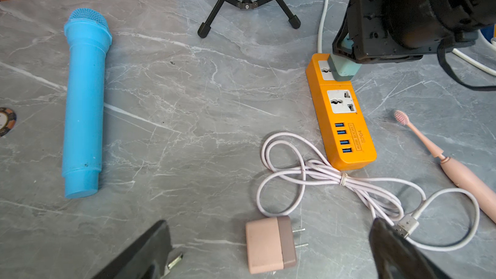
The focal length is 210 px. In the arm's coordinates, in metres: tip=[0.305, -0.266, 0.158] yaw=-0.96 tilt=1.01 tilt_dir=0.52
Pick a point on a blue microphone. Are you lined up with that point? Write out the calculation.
Blue microphone: at (87, 34)
Where the gripper would land if lowered vertically: (254, 236)
Offset right in the image ~ -0.223 m
Offset up in the image ~ 0.210 m
Image right, in the arm's axes = (cos(yaw), sin(yaw)) = (cos(-0.96), sin(-0.96)) = (0.574, -0.819)
Image up, in the arm's axes = (-sin(yaw), cos(yaw)) = (0.819, 0.574)
Move = offset right * image right + offset up * image up = -0.223 * (0.574, -0.819) + 0.210 * (0.819, 0.574) = (0.044, 0.303) m
New position = tip + move = (0.305, -0.266) + (0.044, 0.303) = (0.349, 0.037) m
Length of the move = sqrt(0.044**2 + 0.303**2) = 0.306 m
Lined up (within 0.02 m)? 0.306 >= 0.02, so no
